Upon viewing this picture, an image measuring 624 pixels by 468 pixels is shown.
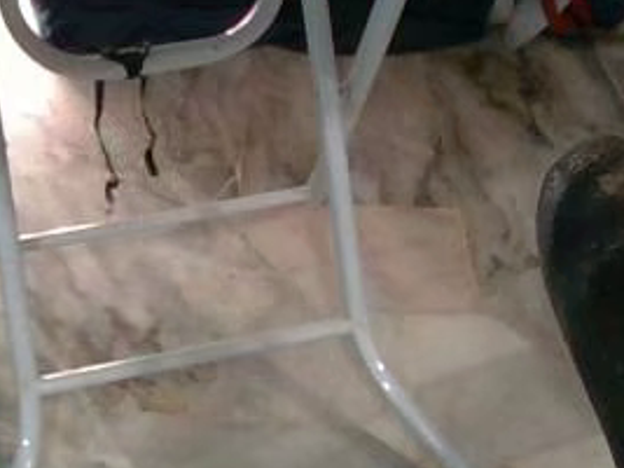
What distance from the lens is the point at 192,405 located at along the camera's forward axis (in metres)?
1.079

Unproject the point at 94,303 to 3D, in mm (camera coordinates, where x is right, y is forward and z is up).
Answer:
(-277, 1190, -88)

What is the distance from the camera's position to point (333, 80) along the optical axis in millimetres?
920

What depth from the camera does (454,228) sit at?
1.334 m

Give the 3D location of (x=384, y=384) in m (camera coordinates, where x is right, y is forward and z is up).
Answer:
(0.070, 0.989, -0.150)

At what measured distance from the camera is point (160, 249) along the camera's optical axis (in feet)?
4.175

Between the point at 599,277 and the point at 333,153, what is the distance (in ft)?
2.786

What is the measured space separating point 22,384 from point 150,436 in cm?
19.1

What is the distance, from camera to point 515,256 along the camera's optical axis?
4.242 feet

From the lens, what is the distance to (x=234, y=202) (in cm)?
116.6

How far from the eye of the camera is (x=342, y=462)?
103.4 cm

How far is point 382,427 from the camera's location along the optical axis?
107.0cm

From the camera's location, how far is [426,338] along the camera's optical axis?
3.856 feet

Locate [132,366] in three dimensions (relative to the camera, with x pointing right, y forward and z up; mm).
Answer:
(-178, 927, -129)

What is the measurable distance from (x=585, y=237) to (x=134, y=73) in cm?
79.1
